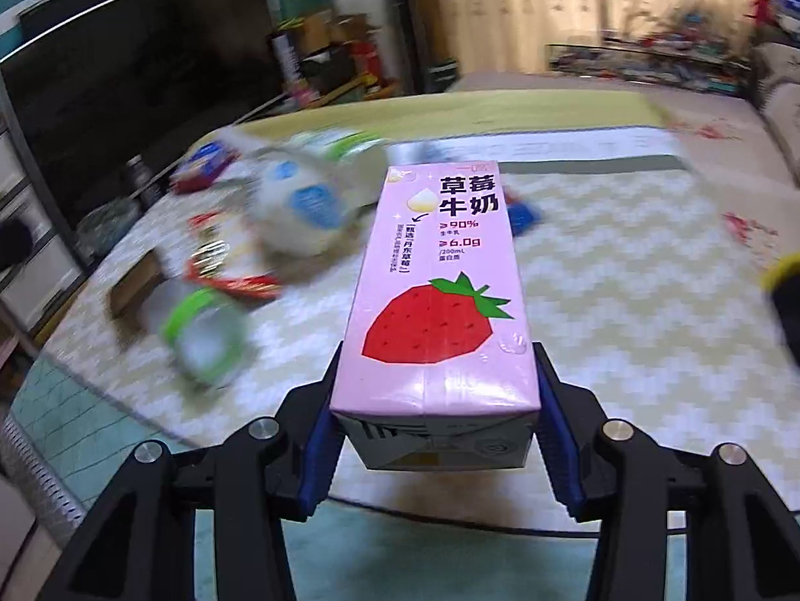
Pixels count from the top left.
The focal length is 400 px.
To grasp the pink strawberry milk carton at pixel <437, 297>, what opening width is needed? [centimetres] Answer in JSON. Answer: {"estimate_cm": 4.7}
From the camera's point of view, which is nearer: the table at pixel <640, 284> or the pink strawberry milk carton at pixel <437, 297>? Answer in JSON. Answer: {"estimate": "pink strawberry milk carton"}
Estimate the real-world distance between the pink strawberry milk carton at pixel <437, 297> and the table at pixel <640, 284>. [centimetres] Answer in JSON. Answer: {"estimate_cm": 17.4}
